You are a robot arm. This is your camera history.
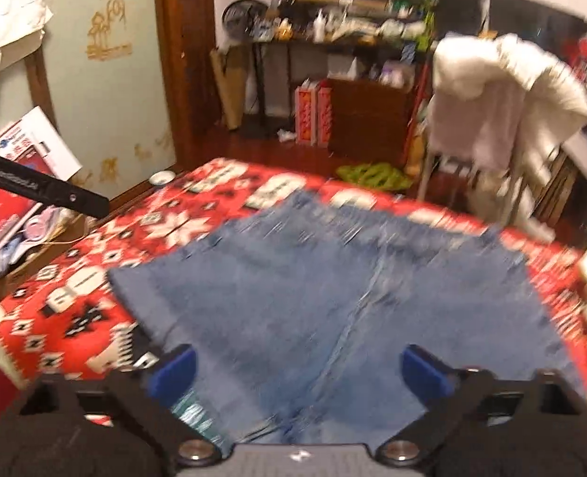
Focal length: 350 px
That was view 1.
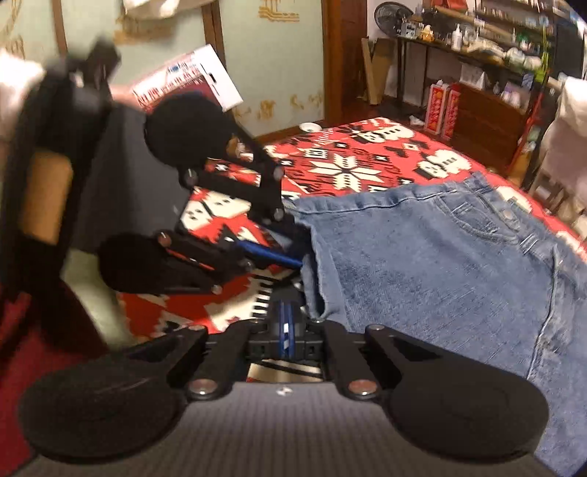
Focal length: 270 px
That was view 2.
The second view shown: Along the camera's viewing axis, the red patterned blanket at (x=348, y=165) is 36.2 centimetres out.
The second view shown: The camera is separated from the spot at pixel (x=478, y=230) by 23.8 centimetres.
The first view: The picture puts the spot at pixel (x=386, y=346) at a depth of 30.3 centimetres.
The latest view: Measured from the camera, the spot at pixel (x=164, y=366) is 6.4 centimetres away.
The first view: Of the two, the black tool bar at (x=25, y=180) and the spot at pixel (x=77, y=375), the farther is the spot at pixel (x=77, y=375).
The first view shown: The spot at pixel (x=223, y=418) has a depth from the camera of 25.5 centimetres.
